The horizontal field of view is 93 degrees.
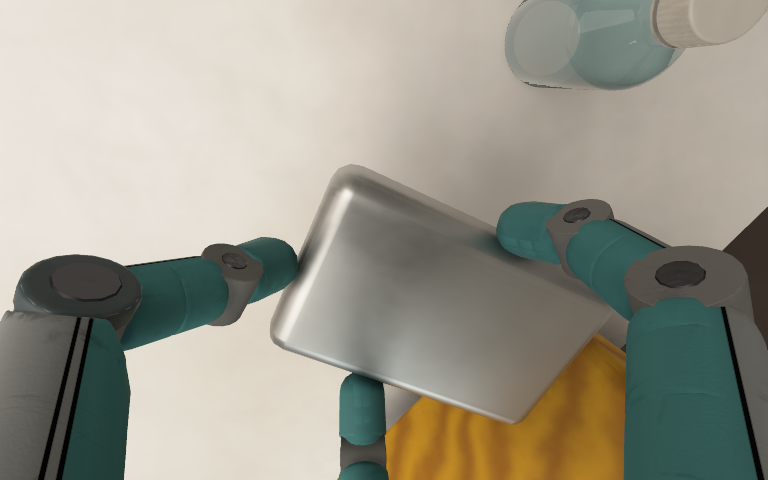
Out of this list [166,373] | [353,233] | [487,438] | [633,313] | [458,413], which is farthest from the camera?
[166,373]

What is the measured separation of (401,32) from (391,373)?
0.699 ft

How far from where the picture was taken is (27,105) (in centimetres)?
25.5

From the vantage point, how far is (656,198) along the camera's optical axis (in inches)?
11.70

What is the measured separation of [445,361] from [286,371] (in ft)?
0.772

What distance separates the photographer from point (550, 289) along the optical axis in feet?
0.508

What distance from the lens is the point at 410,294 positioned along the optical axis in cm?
15.3

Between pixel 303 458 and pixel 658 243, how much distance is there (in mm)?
423

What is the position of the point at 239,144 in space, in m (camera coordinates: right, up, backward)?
(-0.106, 0.070, -0.270)

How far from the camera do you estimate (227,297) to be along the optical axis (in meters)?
0.112

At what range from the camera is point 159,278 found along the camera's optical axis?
0.095 meters

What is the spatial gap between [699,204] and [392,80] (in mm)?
268

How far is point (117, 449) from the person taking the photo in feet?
0.206

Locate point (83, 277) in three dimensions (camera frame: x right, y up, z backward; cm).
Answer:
(-6.7, -0.8, -8.2)

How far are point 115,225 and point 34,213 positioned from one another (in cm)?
5.9

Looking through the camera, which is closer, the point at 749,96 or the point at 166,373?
the point at 749,96

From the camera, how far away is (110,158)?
27.1cm

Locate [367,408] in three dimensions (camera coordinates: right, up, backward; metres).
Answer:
(-0.007, -0.076, -0.166)

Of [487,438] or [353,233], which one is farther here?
[487,438]

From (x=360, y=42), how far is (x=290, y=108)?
2.58 inches

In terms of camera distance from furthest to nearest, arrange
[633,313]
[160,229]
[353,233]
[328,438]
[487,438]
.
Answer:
[328,438] → [160,229] → [487,438] → [353,233] → [633,313]

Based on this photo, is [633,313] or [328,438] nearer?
[633,313]

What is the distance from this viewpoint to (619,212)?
0.301 m
